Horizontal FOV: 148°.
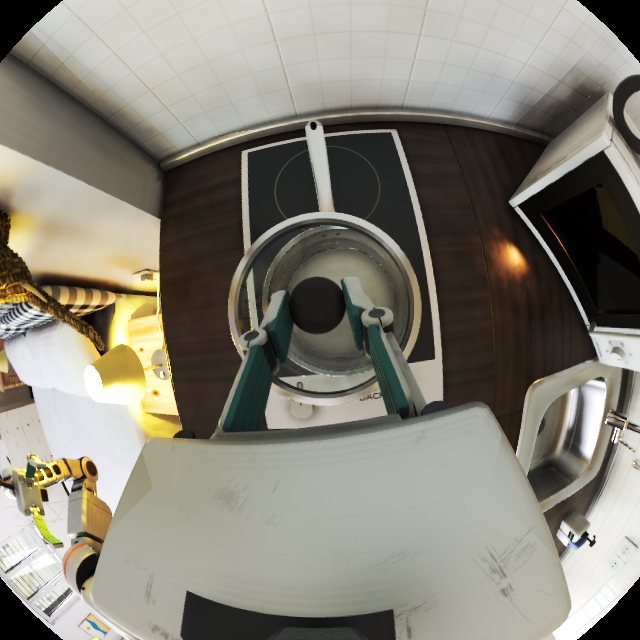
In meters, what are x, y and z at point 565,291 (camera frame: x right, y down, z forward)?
(0.506, -0.059, 0.328)

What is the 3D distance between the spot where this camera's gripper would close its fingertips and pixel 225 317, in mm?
268

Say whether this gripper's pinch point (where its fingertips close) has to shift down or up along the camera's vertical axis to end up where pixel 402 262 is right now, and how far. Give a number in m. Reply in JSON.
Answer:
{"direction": "up", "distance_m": 0.044}

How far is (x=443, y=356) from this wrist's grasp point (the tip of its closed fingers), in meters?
0.281

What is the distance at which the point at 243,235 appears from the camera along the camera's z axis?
0.380 m

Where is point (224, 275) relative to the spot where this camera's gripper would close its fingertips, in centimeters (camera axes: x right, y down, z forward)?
(-15.8, -6.7, 21.7)

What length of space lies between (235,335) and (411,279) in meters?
0.169

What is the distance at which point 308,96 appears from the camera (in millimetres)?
297

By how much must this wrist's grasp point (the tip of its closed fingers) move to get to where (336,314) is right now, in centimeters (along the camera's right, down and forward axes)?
(1.3, 0.4, -0.3)

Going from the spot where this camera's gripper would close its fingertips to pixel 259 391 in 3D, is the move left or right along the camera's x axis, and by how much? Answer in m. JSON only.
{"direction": "left", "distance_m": 0.027}

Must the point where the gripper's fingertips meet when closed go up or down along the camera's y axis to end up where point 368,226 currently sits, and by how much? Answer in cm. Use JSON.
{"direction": "up", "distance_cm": 7.7}

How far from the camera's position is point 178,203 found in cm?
39.7

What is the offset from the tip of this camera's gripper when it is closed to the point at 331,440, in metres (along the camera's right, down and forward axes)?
(0.004, 0.033, -0.123)

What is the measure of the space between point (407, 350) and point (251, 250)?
0.557 feet

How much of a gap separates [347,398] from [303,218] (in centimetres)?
16.9

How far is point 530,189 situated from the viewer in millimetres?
256

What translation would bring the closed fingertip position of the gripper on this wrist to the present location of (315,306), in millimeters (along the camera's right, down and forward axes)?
(-1, -2, -3)

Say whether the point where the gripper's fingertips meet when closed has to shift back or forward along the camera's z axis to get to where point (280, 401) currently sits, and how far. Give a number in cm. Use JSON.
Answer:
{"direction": "forward", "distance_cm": 20.8}

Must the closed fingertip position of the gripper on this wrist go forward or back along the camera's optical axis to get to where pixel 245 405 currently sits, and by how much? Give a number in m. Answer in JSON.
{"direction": "back", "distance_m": 0.079}

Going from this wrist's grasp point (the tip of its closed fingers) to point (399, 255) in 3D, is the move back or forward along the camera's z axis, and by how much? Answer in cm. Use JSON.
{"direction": "forward", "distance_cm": 3.6}
